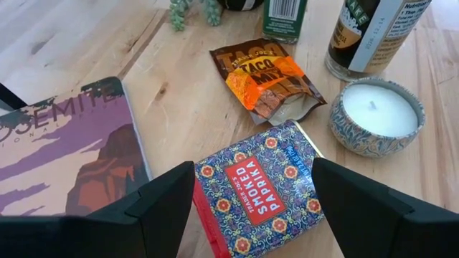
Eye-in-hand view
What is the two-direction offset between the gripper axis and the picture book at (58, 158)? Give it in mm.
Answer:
154 mm to the left, 31 mm down
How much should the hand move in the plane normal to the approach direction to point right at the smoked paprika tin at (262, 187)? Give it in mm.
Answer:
8 mm to the right, 21 mm down
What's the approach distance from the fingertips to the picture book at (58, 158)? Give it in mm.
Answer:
about 75 mm
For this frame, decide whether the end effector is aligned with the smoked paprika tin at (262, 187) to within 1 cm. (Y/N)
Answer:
N
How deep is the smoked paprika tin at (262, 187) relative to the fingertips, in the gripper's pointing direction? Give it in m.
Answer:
about 0.018 m
